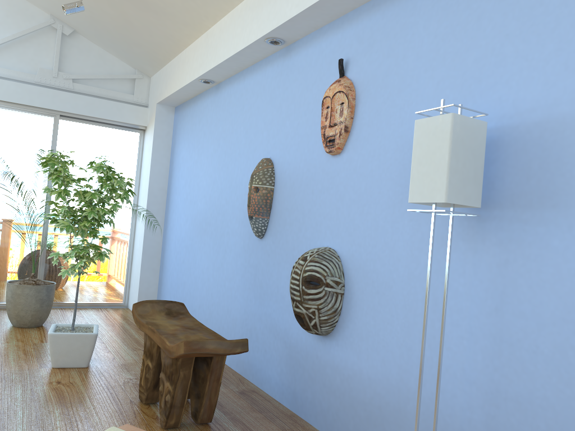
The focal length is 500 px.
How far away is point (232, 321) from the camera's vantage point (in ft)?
11.8

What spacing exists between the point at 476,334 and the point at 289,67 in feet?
6.78

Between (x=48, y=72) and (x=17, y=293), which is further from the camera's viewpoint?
(x=48, y=72)

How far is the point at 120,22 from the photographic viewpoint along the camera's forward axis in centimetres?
453

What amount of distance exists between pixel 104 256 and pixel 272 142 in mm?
1343

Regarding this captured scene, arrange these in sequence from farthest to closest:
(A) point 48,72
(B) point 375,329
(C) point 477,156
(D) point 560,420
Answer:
(A) point 48,72
(B) point 375,329
(C) point 477,156
(D) point 560,420

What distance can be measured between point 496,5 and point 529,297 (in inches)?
42.0

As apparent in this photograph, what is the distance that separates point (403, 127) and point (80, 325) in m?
2.57

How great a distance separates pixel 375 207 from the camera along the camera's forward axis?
7.65ft

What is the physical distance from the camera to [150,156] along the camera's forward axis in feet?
17.1

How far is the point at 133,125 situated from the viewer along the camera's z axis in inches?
213

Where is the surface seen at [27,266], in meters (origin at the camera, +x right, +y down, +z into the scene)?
(-2.59, 0.51, 4.96)

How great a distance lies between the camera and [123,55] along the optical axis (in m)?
5.24

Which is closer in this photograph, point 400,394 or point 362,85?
point 400,394

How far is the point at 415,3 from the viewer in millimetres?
2224

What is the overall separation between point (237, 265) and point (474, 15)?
2.28 meters

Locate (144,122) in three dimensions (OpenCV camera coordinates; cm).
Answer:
(-157, -102, 543)

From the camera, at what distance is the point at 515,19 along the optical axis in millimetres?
1769

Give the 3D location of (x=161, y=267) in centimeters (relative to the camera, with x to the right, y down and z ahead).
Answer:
(-132, 55, 520)

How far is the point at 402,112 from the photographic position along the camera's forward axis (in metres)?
2.23

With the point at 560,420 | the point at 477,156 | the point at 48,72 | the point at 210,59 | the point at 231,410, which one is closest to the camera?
the point at 560,420

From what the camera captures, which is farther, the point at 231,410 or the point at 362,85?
the point at 231,410

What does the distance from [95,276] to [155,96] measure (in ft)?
6.64
